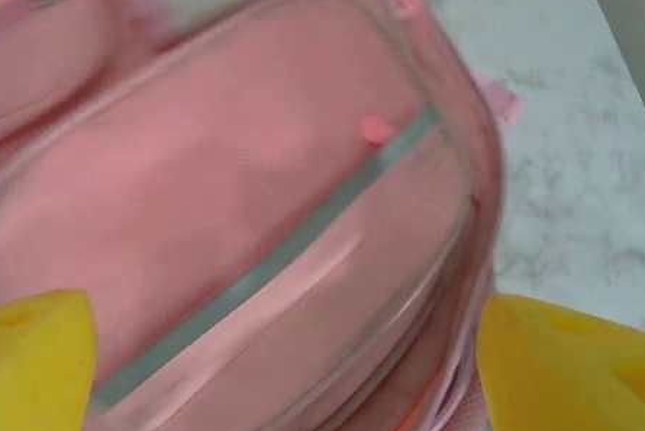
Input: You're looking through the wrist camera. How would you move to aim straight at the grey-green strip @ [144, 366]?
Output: Left 5.2 centimetres, down 9.6 centimetres.
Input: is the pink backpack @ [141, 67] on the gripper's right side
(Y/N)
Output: N.
